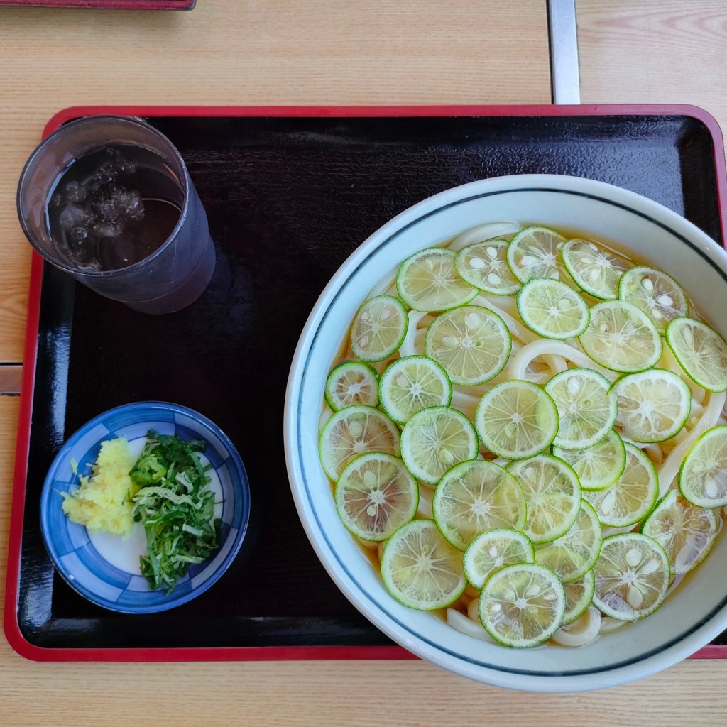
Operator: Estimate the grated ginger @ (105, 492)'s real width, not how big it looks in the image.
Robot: 3.1 cm.
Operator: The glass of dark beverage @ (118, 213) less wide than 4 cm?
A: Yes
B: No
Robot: B
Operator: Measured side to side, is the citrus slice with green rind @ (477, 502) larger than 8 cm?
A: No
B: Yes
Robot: A
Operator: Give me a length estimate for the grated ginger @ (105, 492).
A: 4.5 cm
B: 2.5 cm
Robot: A
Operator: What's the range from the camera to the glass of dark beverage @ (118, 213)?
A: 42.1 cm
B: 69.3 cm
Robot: A
